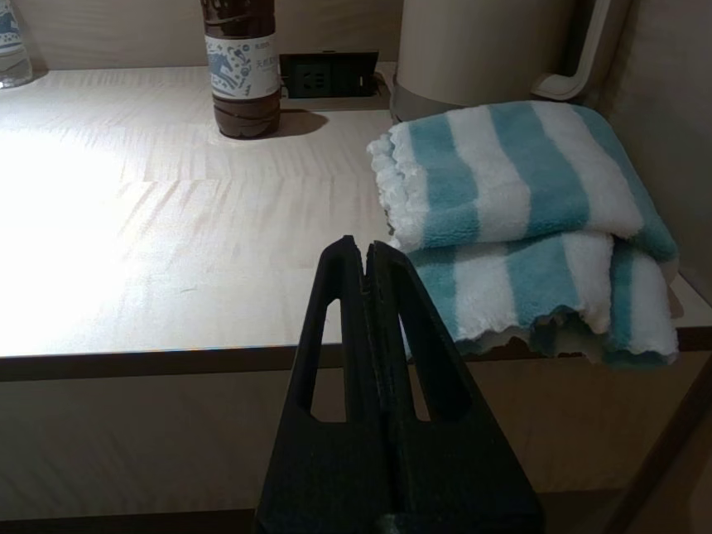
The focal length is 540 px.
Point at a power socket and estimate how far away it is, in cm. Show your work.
Location: (327, 74)
Opposite edges: (329, 51), (330, 98)
Apparent span = √((330 - 329)² + (98 - 51)²) = 47 px
Actual span ≈ 5.2 cm
Distance from the camera = focal length × actual span / apparent span = 540 × 5.2 / 47 = 59.7 cm
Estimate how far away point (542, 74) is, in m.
0.424
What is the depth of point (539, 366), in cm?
31.1
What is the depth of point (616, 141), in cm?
35.7
